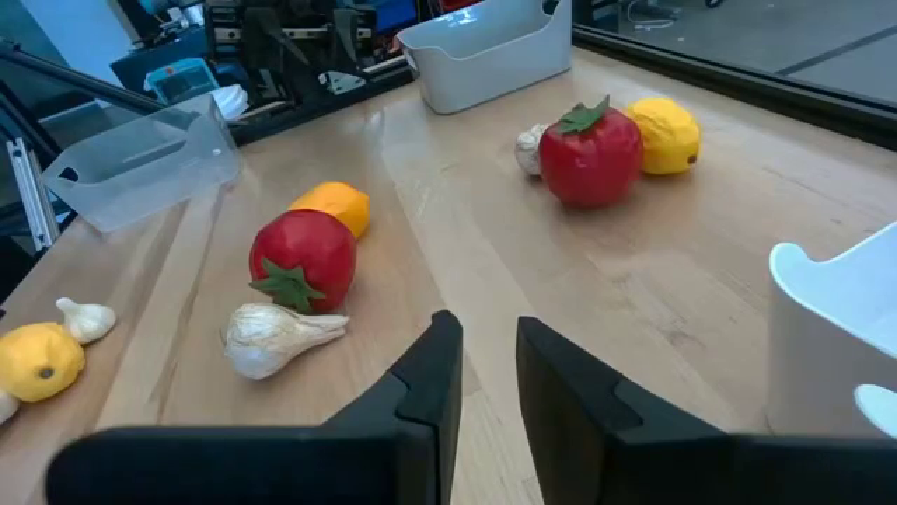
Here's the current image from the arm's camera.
Sideways move to line up with the garlic bulb at (272, 334), please. (Unit: centimetres) Format: JSON Count right as positive. -> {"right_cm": -11.3}
Sideways move to line up with the tomato at (303, 246), please. (Unit: centimetres) Format: JSON Use signs: + is right. -> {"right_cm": -10.2}
Sideways move to line up with the green calyx at (285, 285), please. (Unit: centimetres) Format: JSON Count right as positive. -> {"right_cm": -11.5}
What forward distance along the gripper's pointing direction separates the fingertips from the green calyx at (285, 285), in centimetres? Format: JSON -> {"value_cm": 16.3}
